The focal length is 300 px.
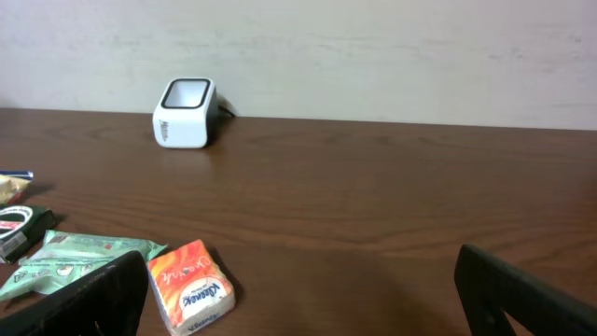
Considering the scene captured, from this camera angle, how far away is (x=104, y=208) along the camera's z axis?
1.229 feet

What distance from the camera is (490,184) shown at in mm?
410

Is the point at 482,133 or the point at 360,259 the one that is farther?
the point at 482,133

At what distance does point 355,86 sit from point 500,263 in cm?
52.4

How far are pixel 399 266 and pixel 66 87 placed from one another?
0.731 metres

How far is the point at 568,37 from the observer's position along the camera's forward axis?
0.492 metres

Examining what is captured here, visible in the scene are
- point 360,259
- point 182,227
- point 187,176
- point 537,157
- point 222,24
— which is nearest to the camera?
point 360,259

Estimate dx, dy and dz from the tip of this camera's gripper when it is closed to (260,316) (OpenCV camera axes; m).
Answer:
(-0.029, 0.090, 0.157)

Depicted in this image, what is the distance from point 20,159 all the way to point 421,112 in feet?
2.282

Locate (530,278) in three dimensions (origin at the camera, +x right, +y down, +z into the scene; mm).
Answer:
(56, 27, 71)

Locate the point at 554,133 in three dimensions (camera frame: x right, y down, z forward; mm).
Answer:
(465, -59, 539)

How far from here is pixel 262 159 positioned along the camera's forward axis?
0.476m

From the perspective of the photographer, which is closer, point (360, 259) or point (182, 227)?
point (360, 259)

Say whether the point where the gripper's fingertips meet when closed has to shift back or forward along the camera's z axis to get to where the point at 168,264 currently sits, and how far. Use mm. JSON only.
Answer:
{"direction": "forward", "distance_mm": 165}

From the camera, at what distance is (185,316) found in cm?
22.4

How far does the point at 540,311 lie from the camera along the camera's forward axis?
6.4 cm

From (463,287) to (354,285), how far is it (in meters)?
0.199

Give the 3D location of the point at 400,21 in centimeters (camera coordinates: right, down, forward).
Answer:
(17.6, -24.5, 50.5)

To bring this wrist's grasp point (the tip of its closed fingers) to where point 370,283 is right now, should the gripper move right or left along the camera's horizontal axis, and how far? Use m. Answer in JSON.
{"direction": "right", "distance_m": 0.070}

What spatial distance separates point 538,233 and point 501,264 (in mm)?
334

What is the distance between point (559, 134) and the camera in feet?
1.754

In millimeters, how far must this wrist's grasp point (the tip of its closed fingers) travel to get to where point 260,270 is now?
212

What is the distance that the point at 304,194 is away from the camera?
397 millimetres

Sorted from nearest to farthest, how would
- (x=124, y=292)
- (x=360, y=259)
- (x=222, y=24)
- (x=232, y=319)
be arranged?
(x=124, y=292) < (x=232, y=319) < (x=360, y=259) < (x=222, y=24)

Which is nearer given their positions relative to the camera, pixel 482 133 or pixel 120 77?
pixel 482 133

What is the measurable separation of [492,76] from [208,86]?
50.0cm

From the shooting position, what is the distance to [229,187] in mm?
412
